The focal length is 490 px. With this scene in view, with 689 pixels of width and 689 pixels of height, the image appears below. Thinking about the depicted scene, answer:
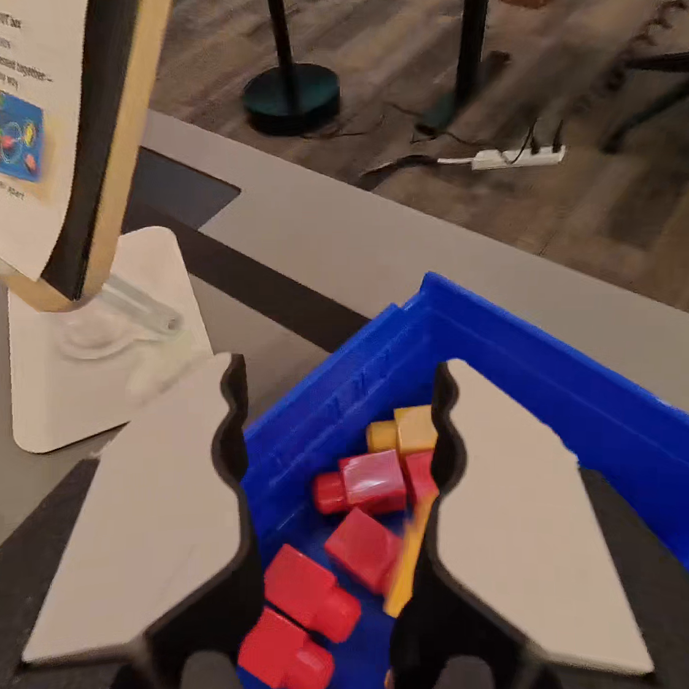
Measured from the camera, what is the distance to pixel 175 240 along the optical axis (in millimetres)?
510

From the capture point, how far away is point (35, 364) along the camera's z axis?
1.397ft

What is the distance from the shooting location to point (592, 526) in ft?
0.250

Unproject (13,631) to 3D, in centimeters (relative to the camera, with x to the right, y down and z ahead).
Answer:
(-4.2, 3.6, 5.7)

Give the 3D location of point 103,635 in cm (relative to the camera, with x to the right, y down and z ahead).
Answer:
(-3.0, 3.7, 5.7)

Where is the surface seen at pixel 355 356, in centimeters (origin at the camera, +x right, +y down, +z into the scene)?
(0.6, 1.0, 29.3)

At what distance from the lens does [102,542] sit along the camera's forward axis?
7.0 centimetres

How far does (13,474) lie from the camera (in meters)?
0.364

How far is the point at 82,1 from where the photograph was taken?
0.672 feet

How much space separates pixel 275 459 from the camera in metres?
0.280

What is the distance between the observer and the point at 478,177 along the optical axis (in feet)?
5.638

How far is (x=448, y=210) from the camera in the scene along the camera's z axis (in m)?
1.631
